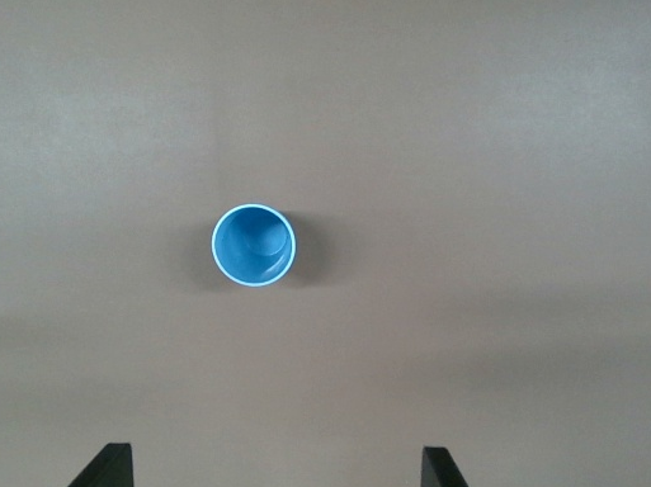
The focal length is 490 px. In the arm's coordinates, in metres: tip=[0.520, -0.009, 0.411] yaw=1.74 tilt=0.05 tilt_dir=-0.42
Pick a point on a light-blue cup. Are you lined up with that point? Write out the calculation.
Light-blue cup: at (253, 237)
Where the gripper would land: (310, 275)
Error right in the picture: about -0.063 m
Error up in the picture: about 0.045 m
Picture right, in the arm's axes = (cos(yaw), sin(yaw)) = (cos(1.74), sin(1.74)) = (-0.168, 0.986)
Picture up, in the arm's axes = (-sin(yaw), cos(yaw)) = (-0.986, -0.168)
Move = error right * picture right + error up * picture up = -0.063 * (-0.168, 0.986) + 0.045 * (-0.986, -0.168) = (-0.034, -0.070) m
Goal = tip + move = (0.520, -0.009) + (-0.034, -0.070) = (0.486, -0.079) m
Length of the move = sqrt((-0.034)^2 + (-0.070)^2) = 0.078 m
Lined up (within 0.02 m)? 0.078 >= 0.02, so no
